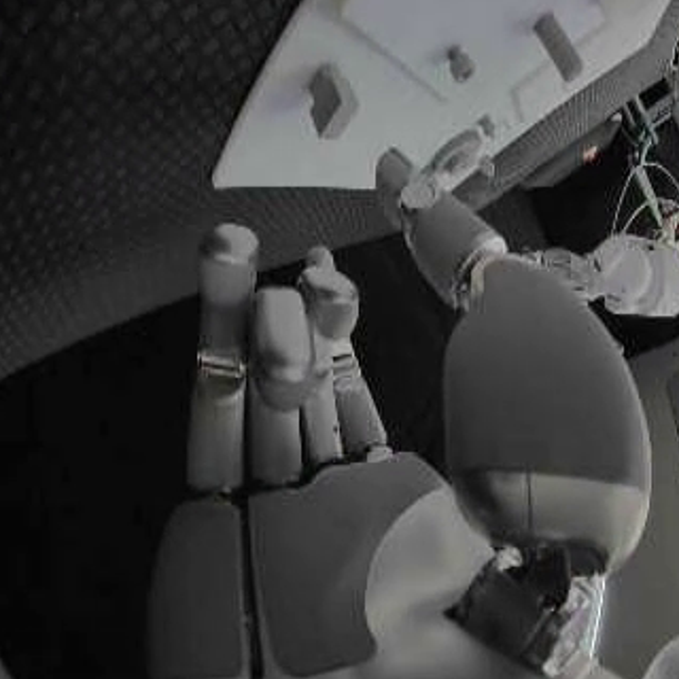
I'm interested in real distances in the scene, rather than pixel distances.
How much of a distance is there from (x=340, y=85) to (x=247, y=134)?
55 millimetres

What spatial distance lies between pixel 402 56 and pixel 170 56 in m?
0.10

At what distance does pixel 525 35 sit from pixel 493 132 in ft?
0.41

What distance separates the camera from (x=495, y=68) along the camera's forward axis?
0.14m

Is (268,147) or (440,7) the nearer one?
(440,7)

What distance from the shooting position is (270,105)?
0.12 m

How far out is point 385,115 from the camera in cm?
17.0

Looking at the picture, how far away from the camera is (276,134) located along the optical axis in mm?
142

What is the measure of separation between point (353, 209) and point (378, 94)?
0.542 ft

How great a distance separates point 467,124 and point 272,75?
0.21 metres

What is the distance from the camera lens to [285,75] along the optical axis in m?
0.11

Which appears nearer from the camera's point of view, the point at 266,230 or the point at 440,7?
the point at 440,7

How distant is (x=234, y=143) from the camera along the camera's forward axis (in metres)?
0.13

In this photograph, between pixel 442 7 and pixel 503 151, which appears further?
pixel 503 151

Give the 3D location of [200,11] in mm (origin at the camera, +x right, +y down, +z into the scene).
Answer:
(-55, -88, 68)

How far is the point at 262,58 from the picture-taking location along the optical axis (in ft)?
0.32

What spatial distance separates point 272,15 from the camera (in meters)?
0.08

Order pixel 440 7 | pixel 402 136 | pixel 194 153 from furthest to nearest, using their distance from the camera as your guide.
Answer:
pixel 402 136 > pixel 194 153 > pixel 440 7

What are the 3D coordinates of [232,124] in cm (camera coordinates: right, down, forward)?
(-5.8, -8.4, 12.5)

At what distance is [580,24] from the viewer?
0.357ft

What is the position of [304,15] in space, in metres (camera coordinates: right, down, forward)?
(-0.019, -0.099, 0.082)

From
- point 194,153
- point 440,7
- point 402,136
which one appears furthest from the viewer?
point 402,136
